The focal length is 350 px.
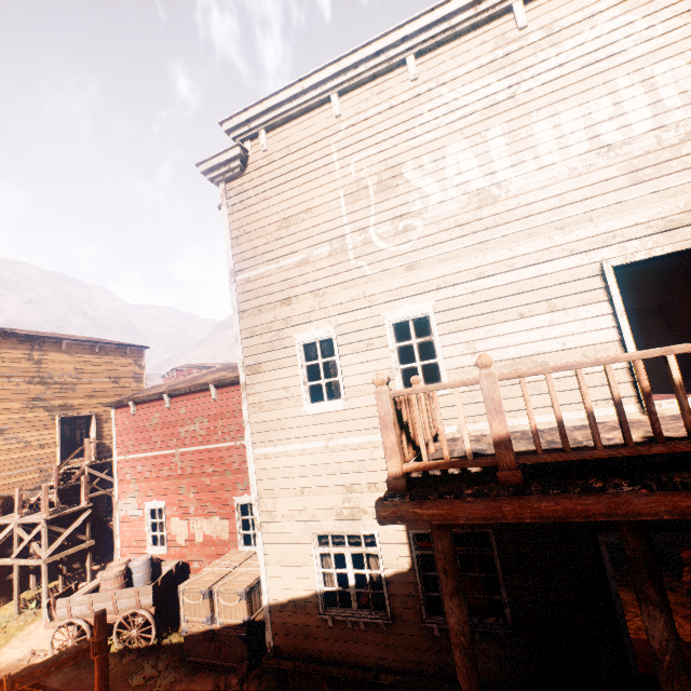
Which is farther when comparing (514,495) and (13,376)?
(13,376)

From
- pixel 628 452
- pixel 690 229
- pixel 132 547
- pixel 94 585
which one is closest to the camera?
pixel 628 452

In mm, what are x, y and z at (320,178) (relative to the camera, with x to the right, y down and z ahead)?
(-561, -3687, 7637)

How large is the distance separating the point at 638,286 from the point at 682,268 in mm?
1943

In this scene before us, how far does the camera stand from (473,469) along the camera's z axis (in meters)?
3.62

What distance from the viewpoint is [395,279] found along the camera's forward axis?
22.1 feet

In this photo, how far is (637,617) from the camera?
648 centimetres

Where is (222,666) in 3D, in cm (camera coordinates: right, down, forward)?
(-293, 768, 826)

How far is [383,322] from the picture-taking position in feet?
22.2

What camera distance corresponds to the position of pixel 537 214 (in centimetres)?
593

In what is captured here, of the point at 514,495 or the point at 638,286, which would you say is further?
the point at 638,286

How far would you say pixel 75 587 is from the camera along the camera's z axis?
10.8m

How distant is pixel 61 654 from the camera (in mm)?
4590

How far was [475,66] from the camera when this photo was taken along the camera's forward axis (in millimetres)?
6566

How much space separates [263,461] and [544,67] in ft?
30.2

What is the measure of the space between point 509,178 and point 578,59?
2220 mm

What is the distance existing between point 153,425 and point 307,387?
8.52 metres

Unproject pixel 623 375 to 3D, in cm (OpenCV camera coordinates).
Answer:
(424, 45, 527)

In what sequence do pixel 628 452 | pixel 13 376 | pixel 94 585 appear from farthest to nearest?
pixel 13 376
pixel 94 585
pixel 628 452

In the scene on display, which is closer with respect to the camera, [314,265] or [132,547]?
[314,265]

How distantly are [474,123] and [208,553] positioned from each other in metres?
13.8

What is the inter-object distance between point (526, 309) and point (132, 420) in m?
13.8

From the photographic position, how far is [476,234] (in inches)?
247
